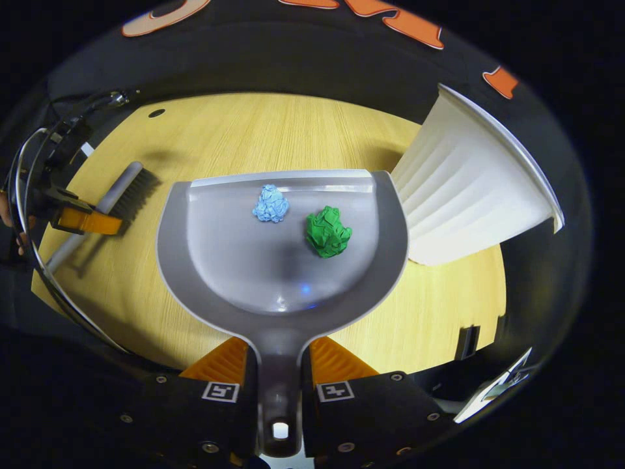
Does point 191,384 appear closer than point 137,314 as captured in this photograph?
Yes

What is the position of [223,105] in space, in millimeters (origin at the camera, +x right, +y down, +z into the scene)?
(-192, -356, 377)

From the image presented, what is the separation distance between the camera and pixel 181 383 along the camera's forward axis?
0.051m

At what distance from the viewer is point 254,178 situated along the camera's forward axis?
6.72 inches

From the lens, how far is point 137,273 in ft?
0.647

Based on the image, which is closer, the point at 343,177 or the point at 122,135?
the point at 343,177

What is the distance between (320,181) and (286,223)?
0.052 meters

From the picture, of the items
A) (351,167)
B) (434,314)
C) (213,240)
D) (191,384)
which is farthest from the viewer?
(351,167)

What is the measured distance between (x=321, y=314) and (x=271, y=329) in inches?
1.53

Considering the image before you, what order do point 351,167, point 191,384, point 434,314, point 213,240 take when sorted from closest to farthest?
point 191,384
point 213,240
point 434,314
point 351,167

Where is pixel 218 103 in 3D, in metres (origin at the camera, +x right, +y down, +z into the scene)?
(-0.210, -0.375, 0.381)

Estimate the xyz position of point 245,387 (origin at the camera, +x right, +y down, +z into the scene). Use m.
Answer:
(-0.025, 0.078, 0.065)

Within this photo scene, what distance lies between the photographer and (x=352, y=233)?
17.6 cm

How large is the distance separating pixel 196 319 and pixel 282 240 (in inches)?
6.07

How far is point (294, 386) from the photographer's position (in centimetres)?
8.7

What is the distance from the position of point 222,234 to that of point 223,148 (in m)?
0.240

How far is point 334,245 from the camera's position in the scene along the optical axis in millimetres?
167

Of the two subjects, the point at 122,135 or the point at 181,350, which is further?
the point at 122,135

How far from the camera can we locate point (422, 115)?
43.4 centimetres

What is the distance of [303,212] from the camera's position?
0.590 feet

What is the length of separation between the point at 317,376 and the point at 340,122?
0.509m

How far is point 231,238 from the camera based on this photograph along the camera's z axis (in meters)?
0.169

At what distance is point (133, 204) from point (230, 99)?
0.385 m
